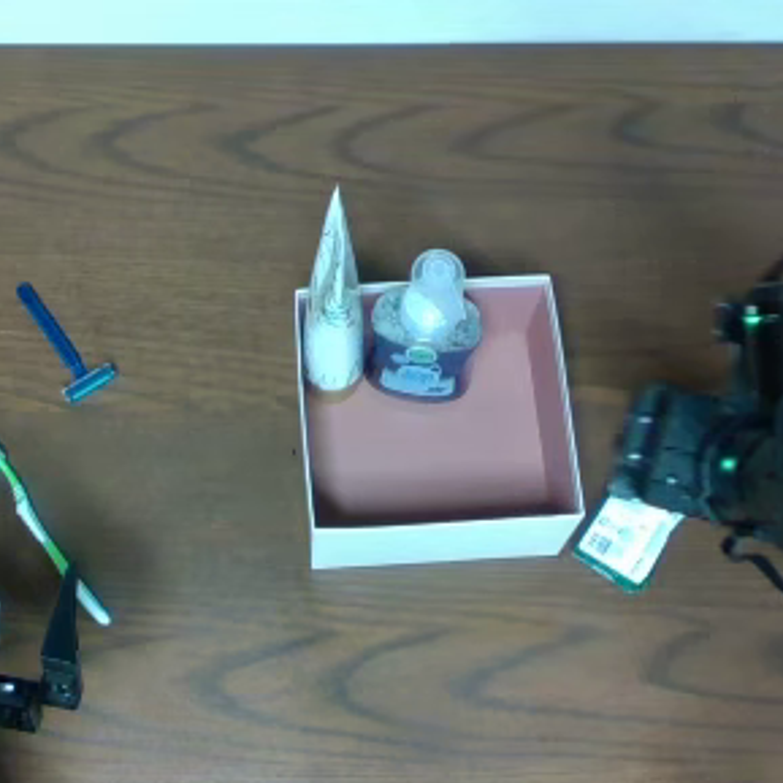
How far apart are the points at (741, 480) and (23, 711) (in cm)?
40.5
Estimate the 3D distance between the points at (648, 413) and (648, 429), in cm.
0.9
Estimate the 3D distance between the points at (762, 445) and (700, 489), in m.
0.066
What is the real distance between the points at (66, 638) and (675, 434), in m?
0.358
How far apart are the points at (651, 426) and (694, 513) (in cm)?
5.4
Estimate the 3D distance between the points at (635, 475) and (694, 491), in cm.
3.6
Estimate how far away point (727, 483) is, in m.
0.633
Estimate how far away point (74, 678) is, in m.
0.712
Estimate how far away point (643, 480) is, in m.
0.678
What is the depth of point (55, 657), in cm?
70.0
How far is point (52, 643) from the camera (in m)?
0.707
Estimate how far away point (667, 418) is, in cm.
66.9
